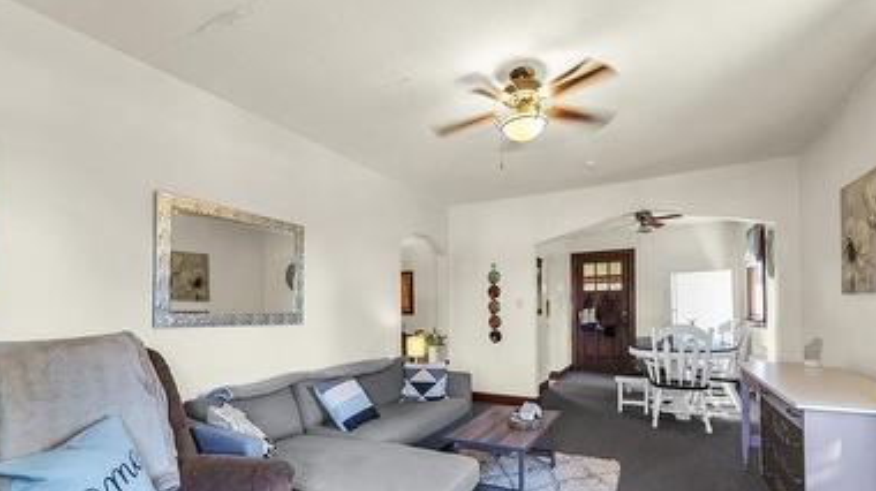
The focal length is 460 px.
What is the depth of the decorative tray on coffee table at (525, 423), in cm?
303.7
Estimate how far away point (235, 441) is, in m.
2.164
